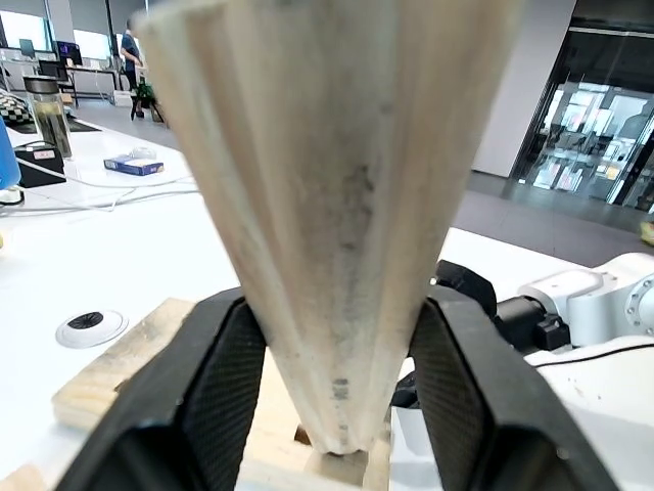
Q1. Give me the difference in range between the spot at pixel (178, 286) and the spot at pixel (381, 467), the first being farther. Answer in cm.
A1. 17.4

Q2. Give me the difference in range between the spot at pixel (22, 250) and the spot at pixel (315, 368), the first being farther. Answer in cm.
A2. 31.4

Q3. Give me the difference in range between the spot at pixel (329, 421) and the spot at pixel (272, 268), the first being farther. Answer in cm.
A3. 6.1

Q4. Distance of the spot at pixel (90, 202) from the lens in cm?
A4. 55.9

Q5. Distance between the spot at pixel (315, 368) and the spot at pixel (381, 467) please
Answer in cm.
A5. 15.5

